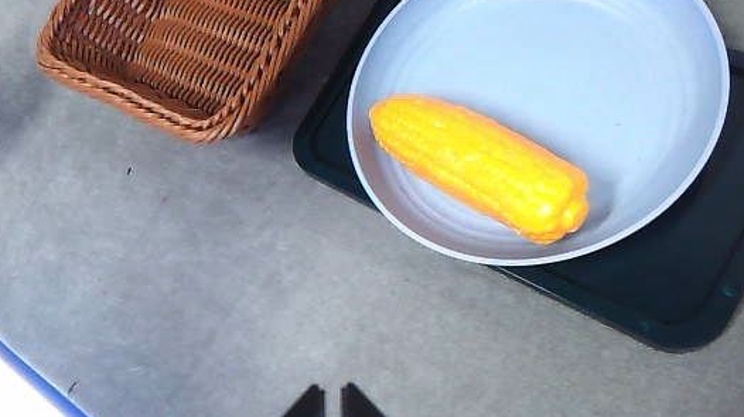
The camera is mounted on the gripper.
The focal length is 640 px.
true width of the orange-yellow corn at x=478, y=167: 1.7in.
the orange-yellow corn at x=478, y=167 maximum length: 5.2in.
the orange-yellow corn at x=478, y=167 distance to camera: 12.7in.
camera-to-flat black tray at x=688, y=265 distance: 12.4in.
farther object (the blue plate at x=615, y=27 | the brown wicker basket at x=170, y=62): The brown wicker basket.
